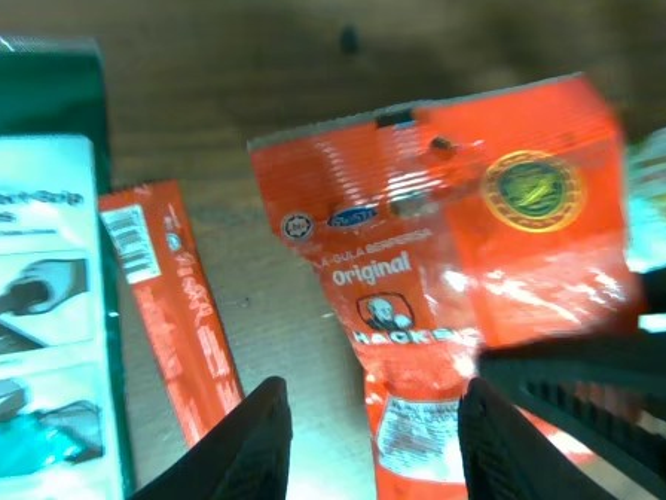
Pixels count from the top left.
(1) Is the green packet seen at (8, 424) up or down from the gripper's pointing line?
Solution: It's down.
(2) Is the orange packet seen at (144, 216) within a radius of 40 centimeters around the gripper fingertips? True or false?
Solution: true
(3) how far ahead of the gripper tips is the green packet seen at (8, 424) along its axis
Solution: About 6.1 centimeters.
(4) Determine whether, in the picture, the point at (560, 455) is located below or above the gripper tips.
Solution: In the picture, the point at (560, 455) is below the gripper tips.
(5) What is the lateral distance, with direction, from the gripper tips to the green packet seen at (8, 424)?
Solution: 13.8 centimeters left or so.
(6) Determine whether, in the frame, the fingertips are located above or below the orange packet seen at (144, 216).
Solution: In the frame, the fingertips are below the orange packet seen at (144, 216).
